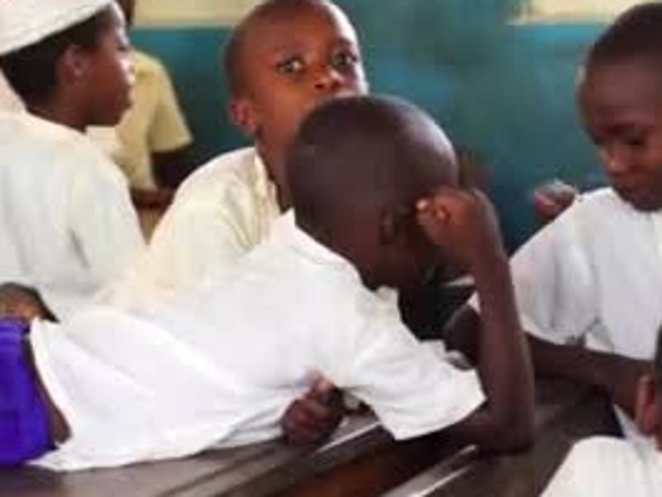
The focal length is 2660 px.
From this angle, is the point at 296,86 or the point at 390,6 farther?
the point at 390,6

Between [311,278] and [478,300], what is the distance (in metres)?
0.29

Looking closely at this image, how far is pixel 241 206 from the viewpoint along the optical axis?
161 inches

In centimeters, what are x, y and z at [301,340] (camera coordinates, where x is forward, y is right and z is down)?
(345, -4, 12)

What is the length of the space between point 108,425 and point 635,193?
79cm

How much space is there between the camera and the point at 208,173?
4.16 meters

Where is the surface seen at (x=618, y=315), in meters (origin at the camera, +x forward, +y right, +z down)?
(3.87, 0.42, 0.10)

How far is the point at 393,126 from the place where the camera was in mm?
3515

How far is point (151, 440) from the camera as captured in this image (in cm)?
350

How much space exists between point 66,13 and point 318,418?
142cm

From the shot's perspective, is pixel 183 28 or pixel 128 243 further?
pixel 183 28

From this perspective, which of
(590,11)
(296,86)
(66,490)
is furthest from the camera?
(590,11)

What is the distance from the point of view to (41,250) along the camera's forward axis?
457 cm

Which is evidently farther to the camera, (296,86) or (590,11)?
(590,11)

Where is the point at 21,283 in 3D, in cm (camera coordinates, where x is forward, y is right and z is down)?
(457, -53, 6)

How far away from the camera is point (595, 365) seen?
12.6ft

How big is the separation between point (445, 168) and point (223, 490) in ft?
1.88

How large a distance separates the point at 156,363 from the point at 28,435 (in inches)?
8.1

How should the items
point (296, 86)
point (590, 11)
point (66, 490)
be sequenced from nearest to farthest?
point (66, 490) < point (296, 86) < point (590, 11)

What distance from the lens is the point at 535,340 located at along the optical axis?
3.91 meters

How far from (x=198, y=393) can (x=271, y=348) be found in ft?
0.42

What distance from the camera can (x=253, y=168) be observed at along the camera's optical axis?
4.16 m

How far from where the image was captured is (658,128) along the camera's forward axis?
3658 mm
